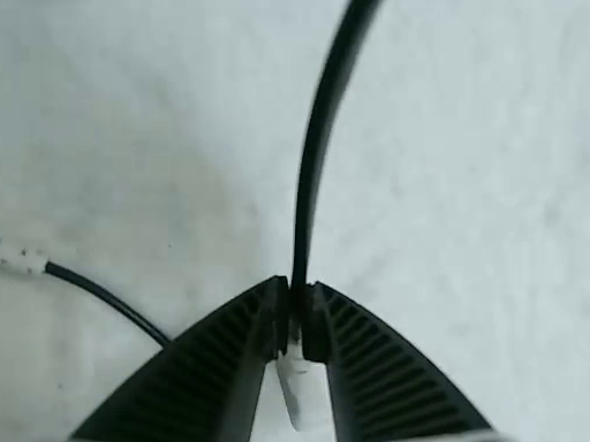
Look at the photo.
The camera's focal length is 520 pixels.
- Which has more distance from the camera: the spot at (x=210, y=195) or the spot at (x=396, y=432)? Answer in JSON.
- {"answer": "spot at (x=210, y=195)"}
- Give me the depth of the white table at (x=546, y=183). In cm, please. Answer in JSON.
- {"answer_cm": 16.2}
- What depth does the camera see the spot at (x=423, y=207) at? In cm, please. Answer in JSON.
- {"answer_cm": 16.4}
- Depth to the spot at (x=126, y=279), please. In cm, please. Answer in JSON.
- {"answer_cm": 16.9}
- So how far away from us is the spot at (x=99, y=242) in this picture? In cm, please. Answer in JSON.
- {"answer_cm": 16.7}
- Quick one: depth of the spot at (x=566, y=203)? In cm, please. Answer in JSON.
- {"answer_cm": 16.3}
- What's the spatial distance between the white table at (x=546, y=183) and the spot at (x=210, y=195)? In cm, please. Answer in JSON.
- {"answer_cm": 10.5}
